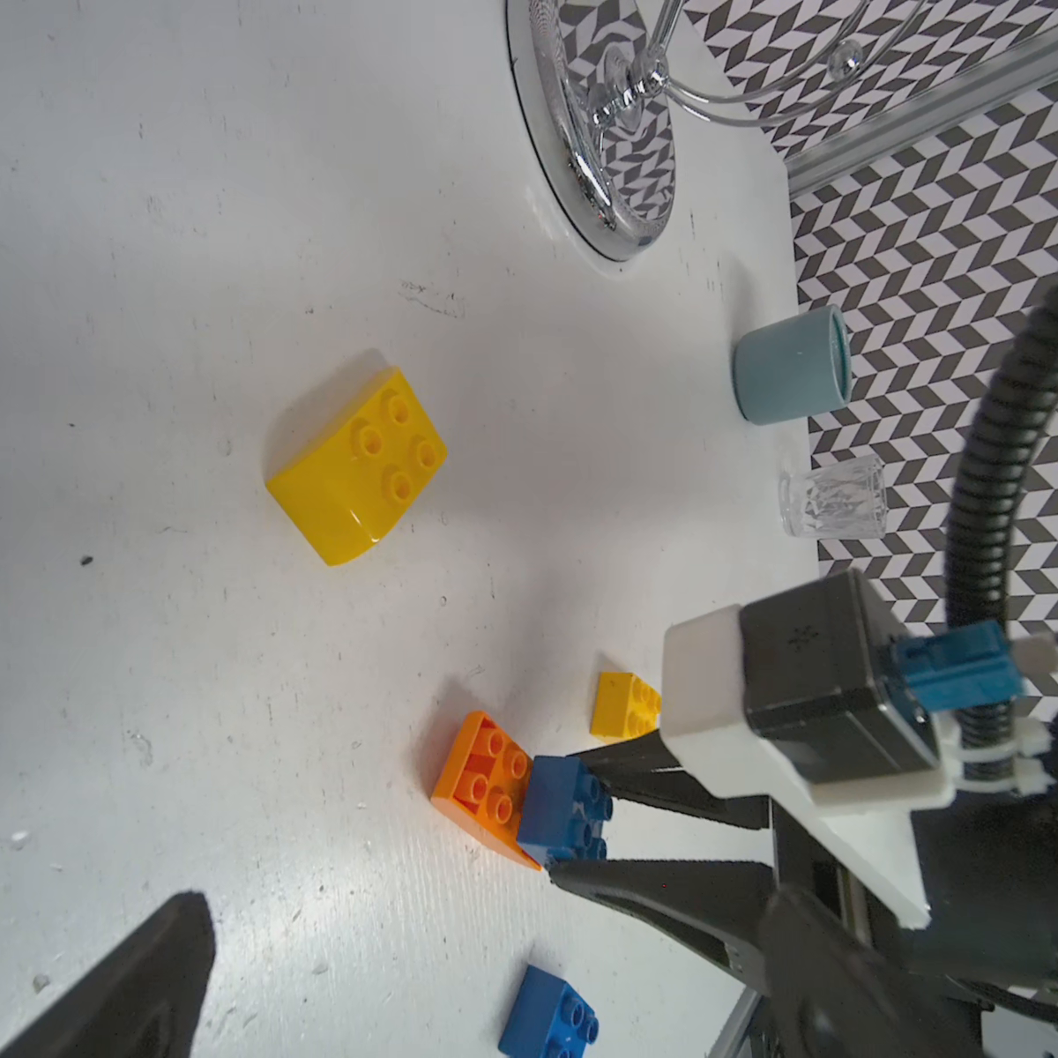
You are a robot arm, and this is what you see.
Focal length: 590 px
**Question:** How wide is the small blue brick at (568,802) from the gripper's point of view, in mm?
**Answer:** 33 millimetres

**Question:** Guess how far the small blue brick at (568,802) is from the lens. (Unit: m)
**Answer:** 0.219 metres

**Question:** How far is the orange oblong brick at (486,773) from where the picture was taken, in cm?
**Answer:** 21.7 centimetres

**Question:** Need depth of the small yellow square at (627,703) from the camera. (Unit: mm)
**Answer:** 298 millimetres

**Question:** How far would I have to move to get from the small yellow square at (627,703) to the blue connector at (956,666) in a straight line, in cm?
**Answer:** 19.0 centimetres

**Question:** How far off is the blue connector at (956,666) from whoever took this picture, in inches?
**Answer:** 4.5 inches

